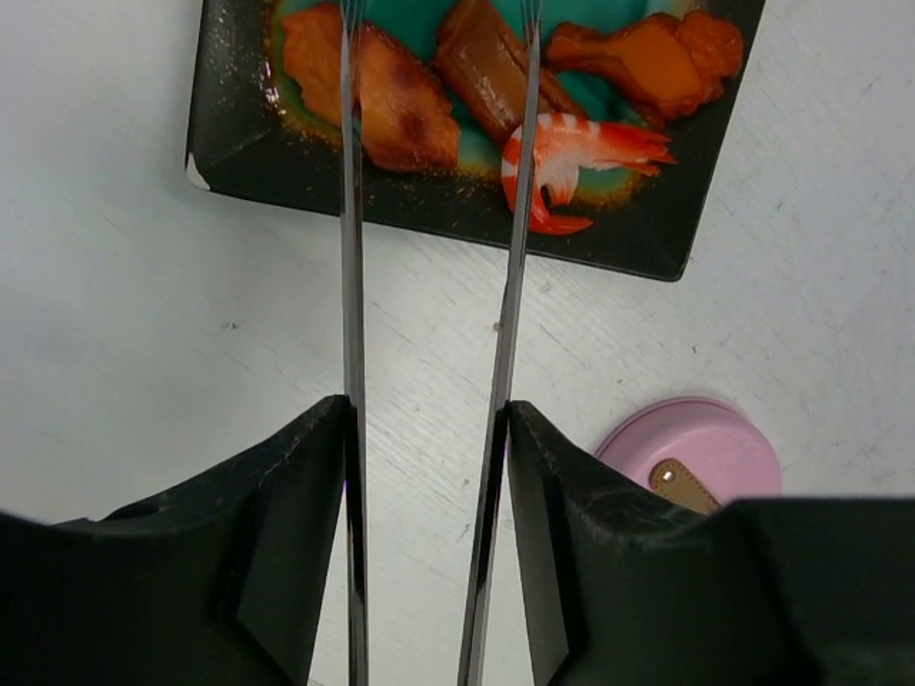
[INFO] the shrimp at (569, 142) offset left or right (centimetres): 5 to the right
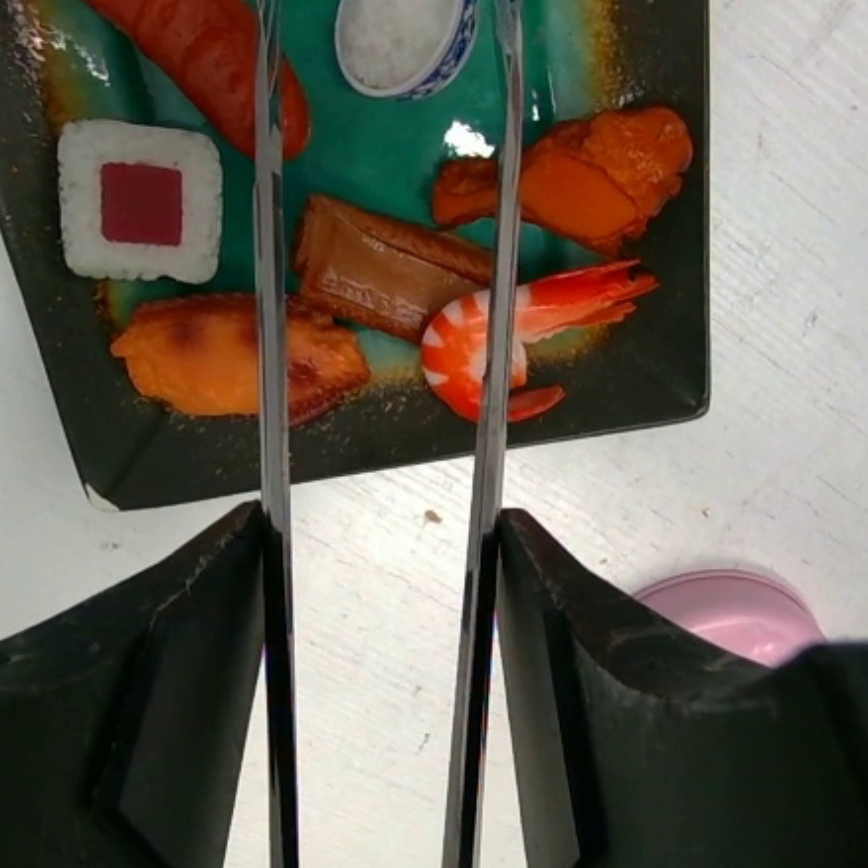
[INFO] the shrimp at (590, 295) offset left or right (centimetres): 6 to the right
